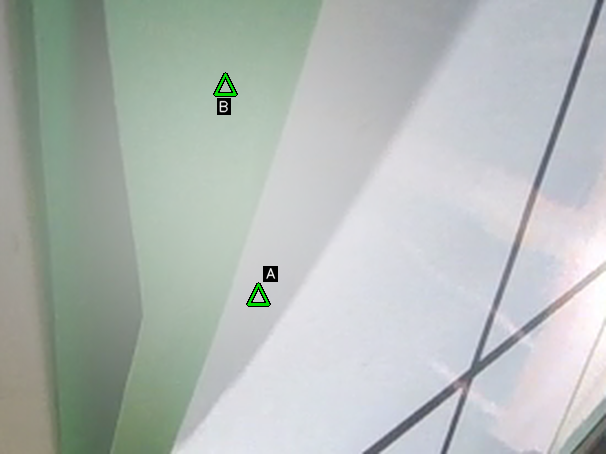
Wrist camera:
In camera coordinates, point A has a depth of 10cm.
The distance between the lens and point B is 7cm.
